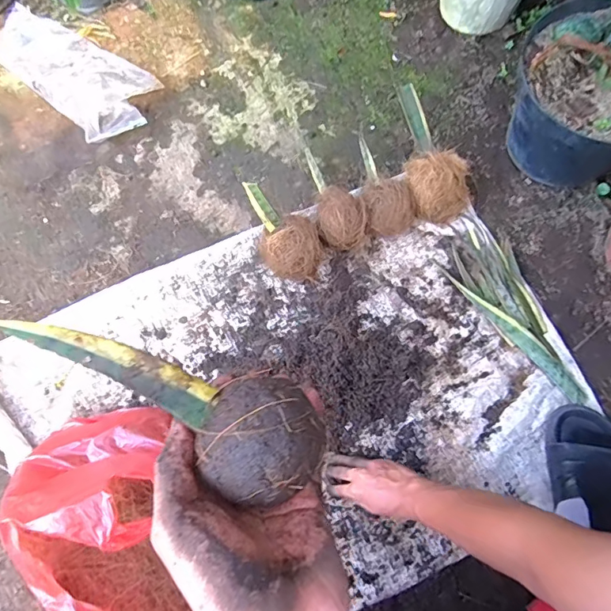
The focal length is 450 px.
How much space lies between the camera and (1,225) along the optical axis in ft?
2.837

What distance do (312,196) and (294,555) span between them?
711mm

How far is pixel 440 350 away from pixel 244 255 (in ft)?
1.239

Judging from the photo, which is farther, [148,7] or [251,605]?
[148,7]

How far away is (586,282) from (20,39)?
1236 millimetres

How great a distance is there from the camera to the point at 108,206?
860 millimetres

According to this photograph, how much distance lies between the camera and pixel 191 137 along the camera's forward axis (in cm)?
90.8

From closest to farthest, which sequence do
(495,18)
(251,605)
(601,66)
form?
(251,605) → (601,66) → (495,18)

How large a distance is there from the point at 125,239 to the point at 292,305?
33.8cm

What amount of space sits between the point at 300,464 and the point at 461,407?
575mm

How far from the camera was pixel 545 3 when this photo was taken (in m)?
0.930

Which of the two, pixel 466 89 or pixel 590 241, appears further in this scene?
pixel 466 89

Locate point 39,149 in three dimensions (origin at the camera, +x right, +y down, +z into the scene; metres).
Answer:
(-0.533, -0.311, 0.902)

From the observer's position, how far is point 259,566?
0.621 ft

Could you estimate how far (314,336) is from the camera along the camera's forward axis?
0.763 m

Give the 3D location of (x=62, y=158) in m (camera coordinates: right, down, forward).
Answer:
(-0.484, -0.292, 0.897)

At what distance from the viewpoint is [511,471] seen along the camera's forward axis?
68.7cm

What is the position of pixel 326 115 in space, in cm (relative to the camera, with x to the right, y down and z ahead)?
(4.2, -38.3, 91.1)

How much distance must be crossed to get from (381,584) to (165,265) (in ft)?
2.044

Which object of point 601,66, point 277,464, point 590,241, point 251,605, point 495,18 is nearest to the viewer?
point 251,605

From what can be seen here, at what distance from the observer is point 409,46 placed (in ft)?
3.152

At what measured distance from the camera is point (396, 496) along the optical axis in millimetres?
619
